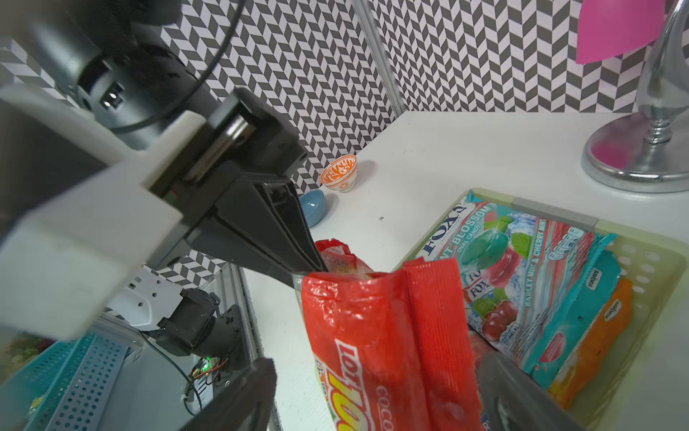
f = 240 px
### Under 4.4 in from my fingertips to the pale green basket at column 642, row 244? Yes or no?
no

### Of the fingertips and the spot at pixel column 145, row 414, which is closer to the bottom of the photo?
the spot at pixel column 145, row 414

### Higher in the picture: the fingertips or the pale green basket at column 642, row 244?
the pale green basket at column 642, row 244

